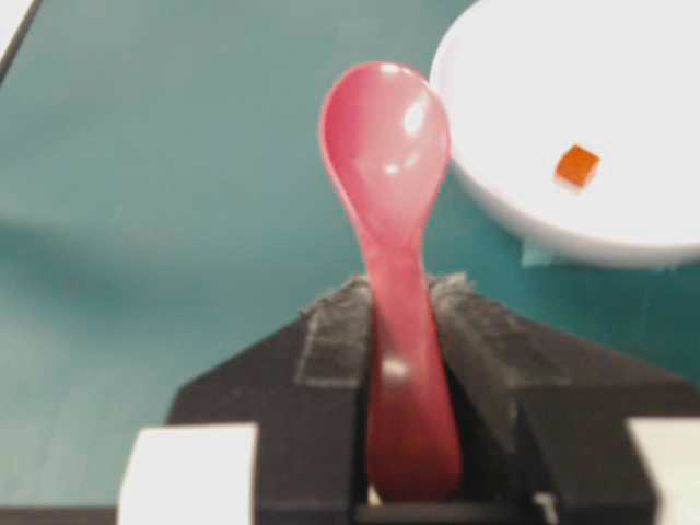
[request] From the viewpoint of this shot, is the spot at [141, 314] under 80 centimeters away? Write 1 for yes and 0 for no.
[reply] 1
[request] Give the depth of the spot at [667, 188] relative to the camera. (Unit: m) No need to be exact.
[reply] 0.31 meters.
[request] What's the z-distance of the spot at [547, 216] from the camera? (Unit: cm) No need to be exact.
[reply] 24 centimeters.
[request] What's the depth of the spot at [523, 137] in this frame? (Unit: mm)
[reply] 334 millimeters.
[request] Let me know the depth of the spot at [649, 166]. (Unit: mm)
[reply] 323 millimeters.
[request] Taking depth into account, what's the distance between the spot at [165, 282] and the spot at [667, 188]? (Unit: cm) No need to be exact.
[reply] 23 centimeters.
